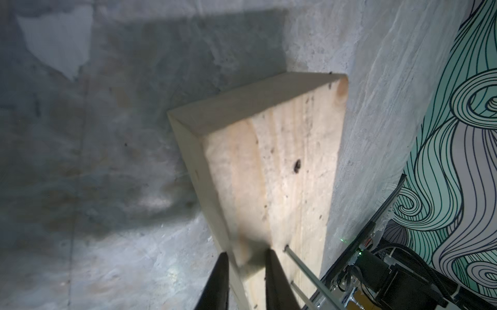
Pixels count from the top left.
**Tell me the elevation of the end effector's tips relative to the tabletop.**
About 21 millimeters

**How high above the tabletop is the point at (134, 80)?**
About 0 millimeters

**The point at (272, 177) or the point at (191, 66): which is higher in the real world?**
The point at (272, 177)

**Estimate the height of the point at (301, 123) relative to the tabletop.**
About 28 millimeters

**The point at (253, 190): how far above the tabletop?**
About 28 millimeters

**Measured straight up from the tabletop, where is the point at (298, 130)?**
About 28 millimeters

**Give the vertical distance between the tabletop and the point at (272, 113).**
About 27 millimeters

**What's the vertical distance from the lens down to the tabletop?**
About 70 millimeters

